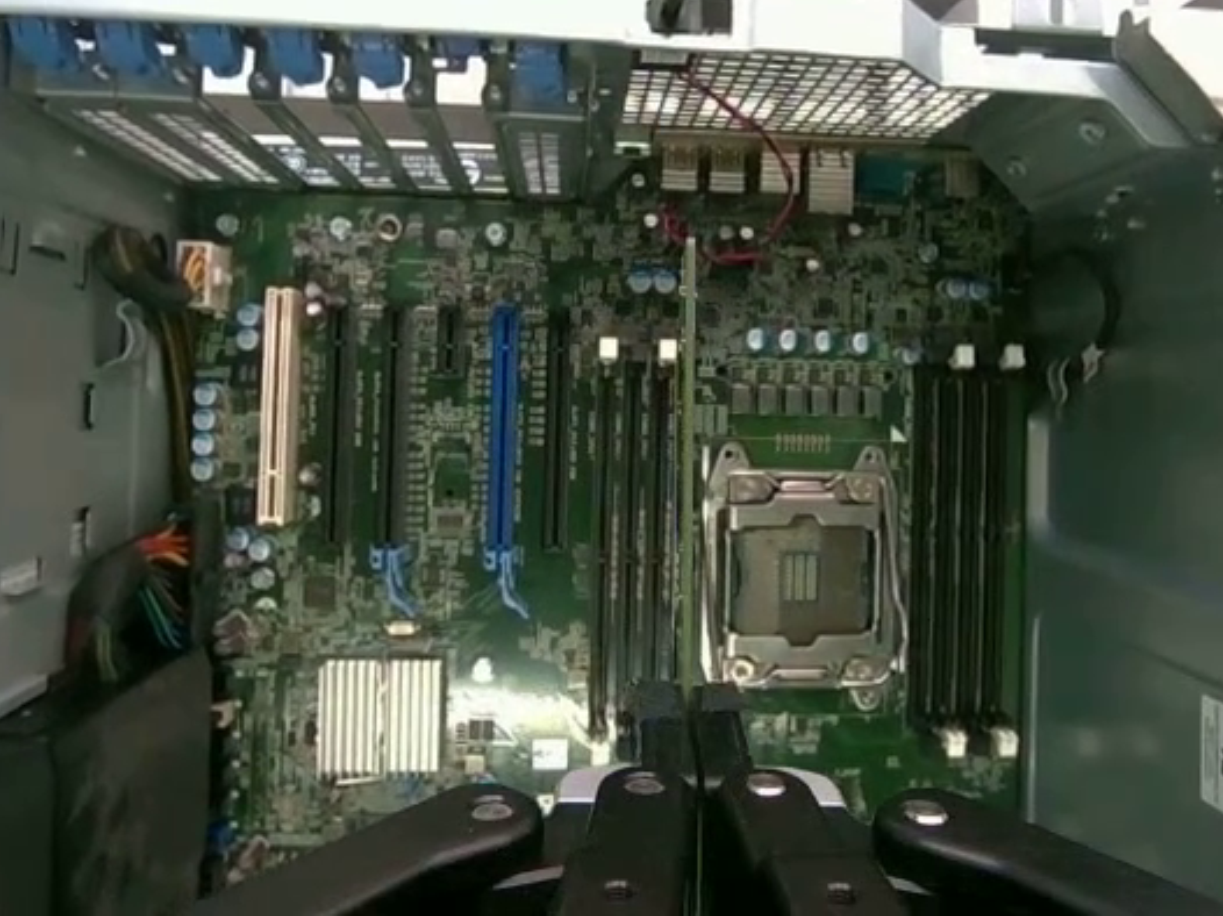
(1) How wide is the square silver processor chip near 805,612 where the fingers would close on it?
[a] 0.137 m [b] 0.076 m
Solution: b
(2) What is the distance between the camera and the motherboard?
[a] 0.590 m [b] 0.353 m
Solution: b
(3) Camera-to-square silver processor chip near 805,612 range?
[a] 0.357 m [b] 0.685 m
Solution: a
